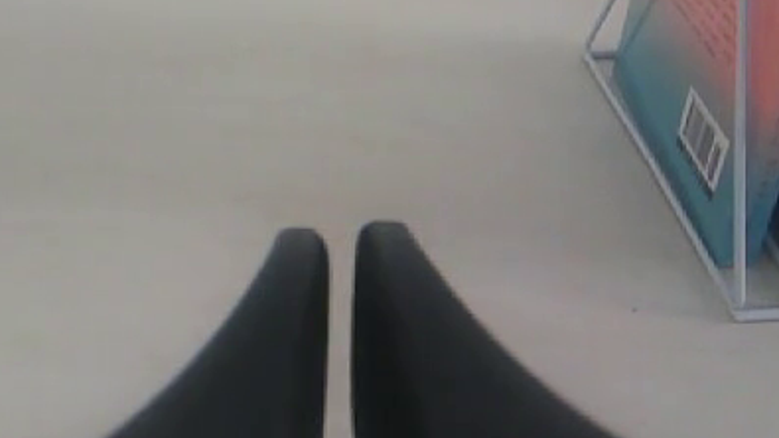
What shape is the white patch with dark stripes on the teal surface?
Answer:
A rectangle
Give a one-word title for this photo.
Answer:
Gripper
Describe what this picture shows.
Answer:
Two dark gripper fingers point over a plain pale surface, with a teal and orange-red item with a barcode held in a metal wire frame at the right.
Report fingertip-to-rack seen at x=740, y=46 range. I need it in centimetres.
Answer:
About 31.3 cm straight-line.
